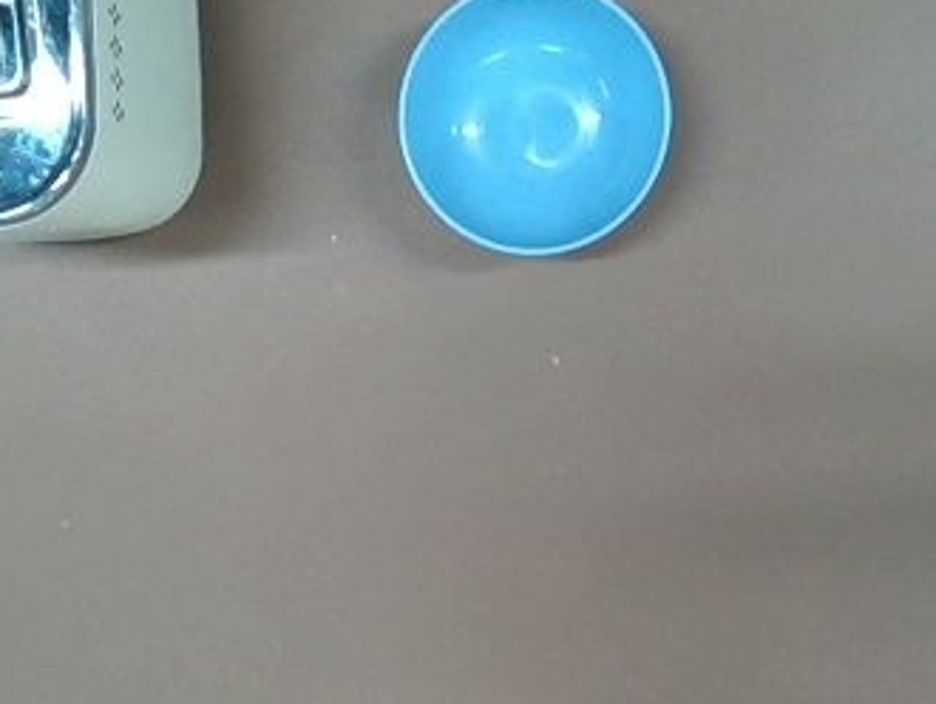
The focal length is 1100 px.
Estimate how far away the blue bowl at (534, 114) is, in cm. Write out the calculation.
Real size ≈ 14.0 cm
Edge pixels: (398, 116), (673, 116)
Size in the image = 673 - 398 = 275 px
Distance from the camera = focal length * real size / size in the image = 1100 * 14.0 / 275 = 56.0 cm
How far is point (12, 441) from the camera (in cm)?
62.9
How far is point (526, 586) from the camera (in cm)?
63.6
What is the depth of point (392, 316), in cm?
61.6
